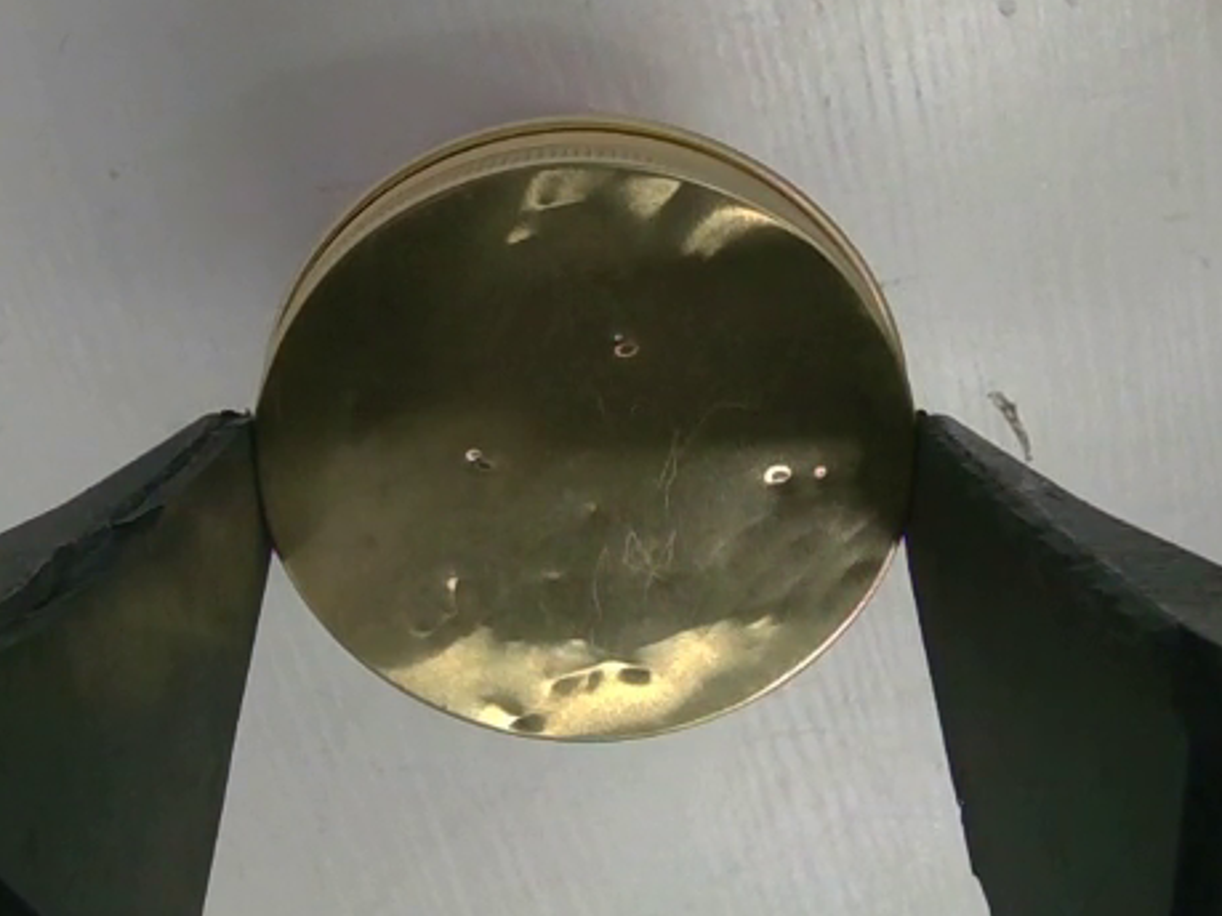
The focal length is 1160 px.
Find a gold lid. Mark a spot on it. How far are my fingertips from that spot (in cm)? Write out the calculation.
Where the fingertips would meet: at (592, 442), depth: about 14.9 cm
Gold lid: at (587, 331), depth: about 13.0 cm
Ahead = object depth - fingertip depth = 13.0 - 14.9 = -1.9 cm
Right of the fingertips: about 0.0 cm
Down from the fingertips: about -1.5 cm
Straight-line distance = sqrt(ahead^2 + right^2 + down^2) = sqrt((-1.9)^2 + 0.0^2 + (-1.5)^2) = 2.4 cm
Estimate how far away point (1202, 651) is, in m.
0.075
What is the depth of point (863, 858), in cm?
25.8
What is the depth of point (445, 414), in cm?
13.2
